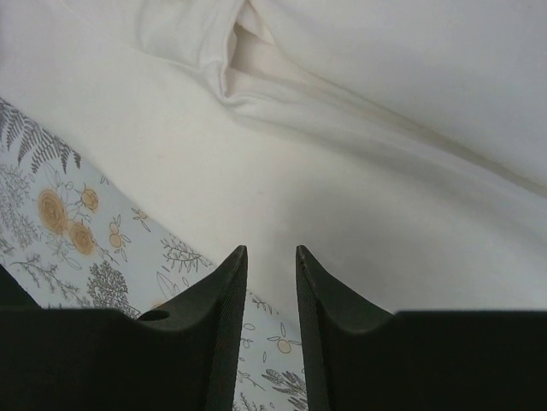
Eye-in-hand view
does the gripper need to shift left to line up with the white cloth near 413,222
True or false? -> False.
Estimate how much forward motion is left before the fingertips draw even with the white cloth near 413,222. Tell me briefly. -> Around 0.6 in forward.
